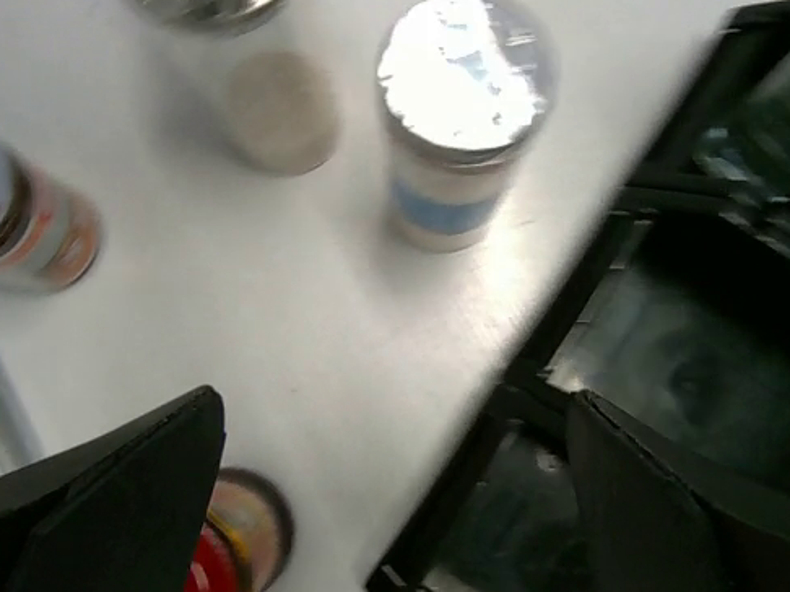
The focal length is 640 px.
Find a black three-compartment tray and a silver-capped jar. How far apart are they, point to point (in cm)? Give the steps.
Black three-compartment tray: pixel (711, 311), depth ≈ 35.2 cm
Silver-capped jar: pixel (465, 75), depth ≈ 20.9 cm
Offset in the image plane ≈ 16.3 cm
Depth offset = 35.2 - 20.9 = 14.3 cm
Distance = √(offset in the image plane² + depth offset²) = √(16.3² + 14.3²) = 21.7 cm
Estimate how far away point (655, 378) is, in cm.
34.8
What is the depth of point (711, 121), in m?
0.321
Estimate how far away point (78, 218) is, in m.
0.324
